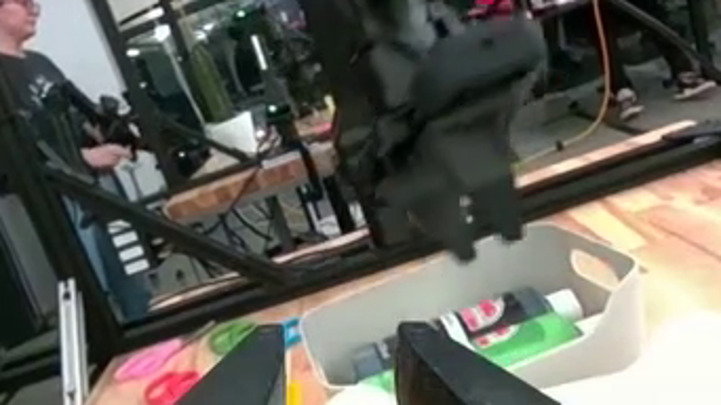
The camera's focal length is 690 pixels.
Point x=700, y=283 lies at roughly 0.520m from the camera.
In camera coordinates, point x=426, y=296 has a depth of 0.499m.
The camera sees point x=110, y=24 at a depth of 2.670m.
Given point x=424, y=344 and point x=507, y=340, the farther one from the lens is point x=507, y=340.
The segment joining point x=386, y=43 and point x=110, y=24 has a length of 2.560m.
Point x=386, y=43 has a depth from the camera of 0.395m.
The distance from the camera to point x=256, y=184 is 1.325m.
Point x=256, y=184 lies at a distance from point x=700, y=283 of about 0.926m.
